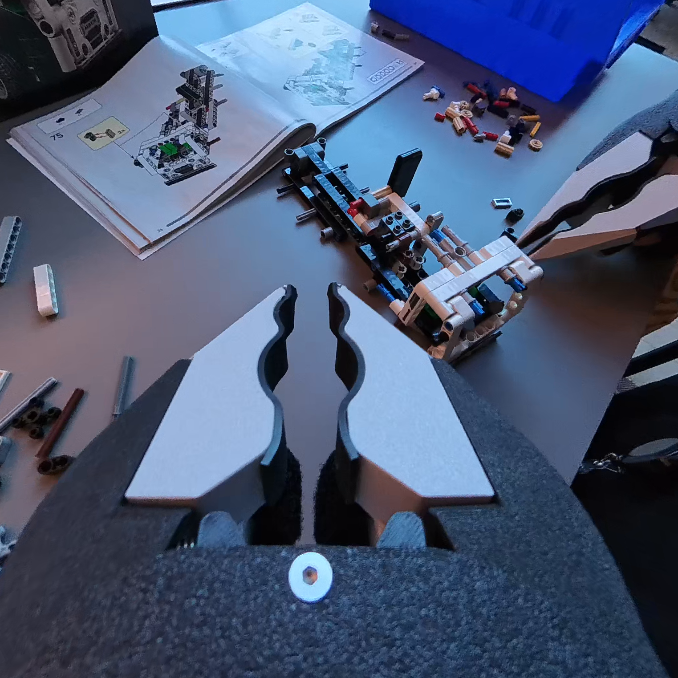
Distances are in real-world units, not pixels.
The estimated distance from pixel 492,573 to pixel 245,50 is 48.0 cm.
In this photo, of pixel 492,573 and pixel 128,185, the one closer to the camera is pixel 492,573.
Comparing pixel 351,408 with pixel 524,144, the object at greater depth is pixel 524,144.
Relative to the camera, pixel 230,255 sits at a depth of 25.9 cm.
The estimated depth of pixel 245,50 from the camera is 36.7 cm.
The z-distance from the camera to pixel 493,330 is 22.8 cm.
The 3D distance between pixel 351,408 and pixel 493,330 comes to 17.3 cm.
